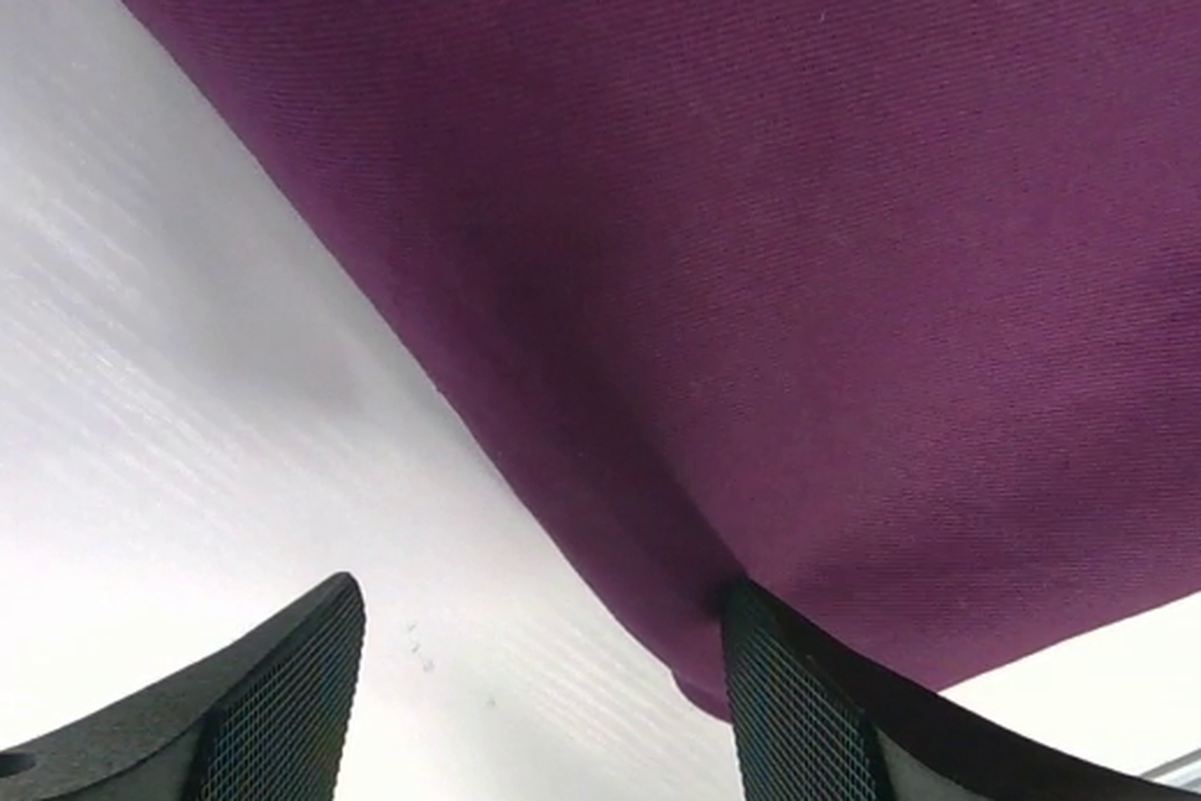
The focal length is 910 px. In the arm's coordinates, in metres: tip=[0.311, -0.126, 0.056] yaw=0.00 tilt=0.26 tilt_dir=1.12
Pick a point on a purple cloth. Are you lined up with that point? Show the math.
Purple cloth: at (822, 251)
Where the gripper would land: (517, 442)
Error right in the picture ≈ 0.036 m
Error up in the picture ≈ 0.060 m
Picture right, in the arm's axes = (cos(yaw), sin(yaw)) = (cos(0.00), sin(0.00)) = (1.000, 0.000)
Picture up, in the arm's axes = (-sin(yaw), cos(yaw)) = (0.000, 1.000)
Move = error right × picture right + error up × picture up = 0.036 × (1.000, 0.000) + 0.060 × (0.000, 1.000) = (0.036, 0.060) m
New position = tip + move = (0.311, -0.126) + (0.036, 0.060) = (0.347, -0.066) m
Length of the move = √(0.036² + 0.060²) = 0.070 m
Lined up (within 0.02 m)? 0.070 ≥ 0.02, so no
